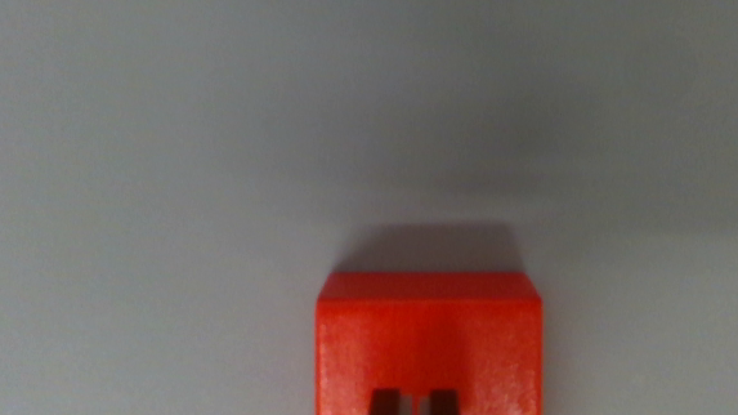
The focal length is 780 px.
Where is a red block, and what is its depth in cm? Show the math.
Position in the image: (416, 334)
Endpoints: (316, 361), (540, 361)
Span in the image = 540 - 316 = 224 px
Real span ≈ 4.3 cm
Distance = focal length * real span / span in the image = 780 * 4.3 / 224 = 15.0 cm
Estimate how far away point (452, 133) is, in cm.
16.7
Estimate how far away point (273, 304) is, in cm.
16.9
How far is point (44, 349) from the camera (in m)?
0.169
